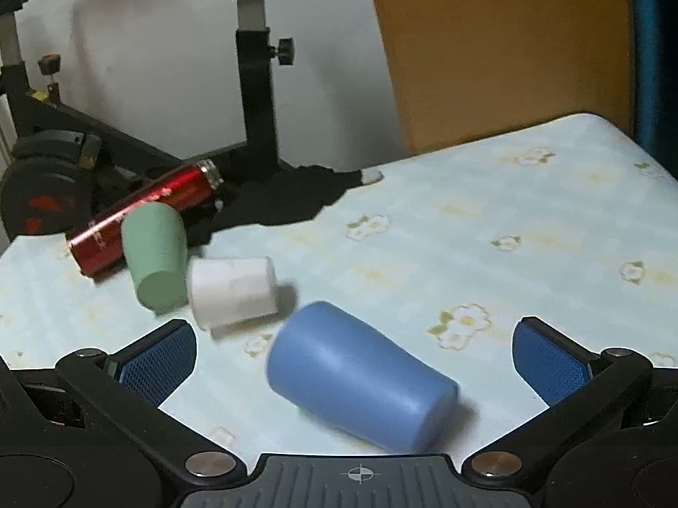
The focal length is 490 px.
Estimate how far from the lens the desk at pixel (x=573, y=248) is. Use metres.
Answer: 0.369
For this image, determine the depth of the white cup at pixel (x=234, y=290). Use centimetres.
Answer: 36.3
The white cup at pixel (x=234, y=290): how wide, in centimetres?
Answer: 7.0
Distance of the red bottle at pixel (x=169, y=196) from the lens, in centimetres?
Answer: 51.1
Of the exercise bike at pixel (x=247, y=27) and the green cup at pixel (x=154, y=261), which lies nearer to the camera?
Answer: green cup
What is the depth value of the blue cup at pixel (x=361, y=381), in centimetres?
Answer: 25.1
